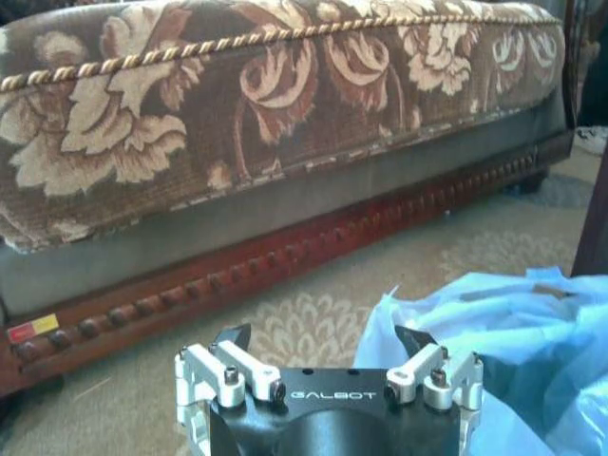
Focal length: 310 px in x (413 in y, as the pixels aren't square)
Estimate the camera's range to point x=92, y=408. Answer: It's 21.0 in away.
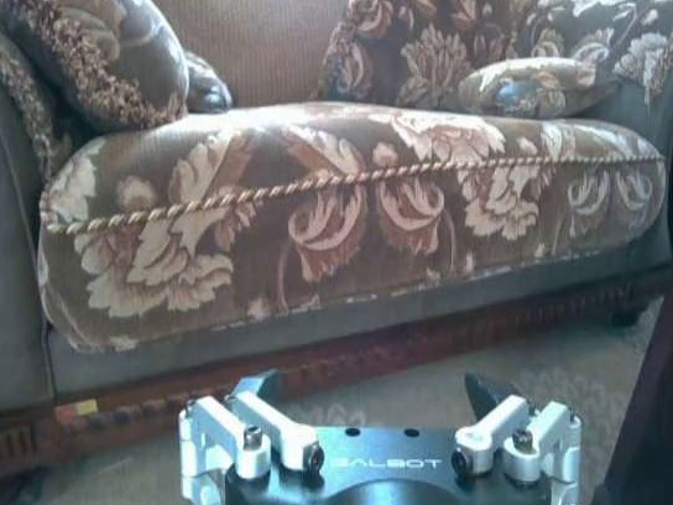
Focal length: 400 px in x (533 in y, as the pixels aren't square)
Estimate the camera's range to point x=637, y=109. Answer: It's 39.9 in away.
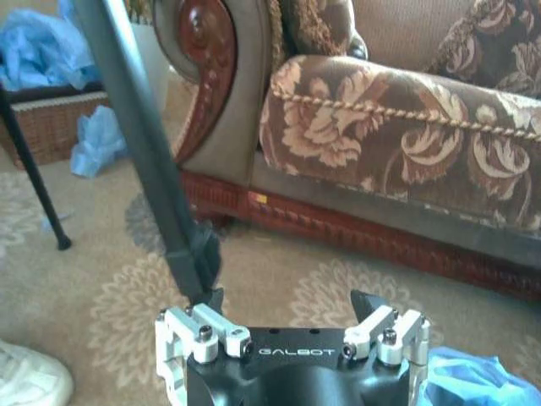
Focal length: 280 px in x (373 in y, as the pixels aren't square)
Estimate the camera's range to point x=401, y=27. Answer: It's 50.9 in away.
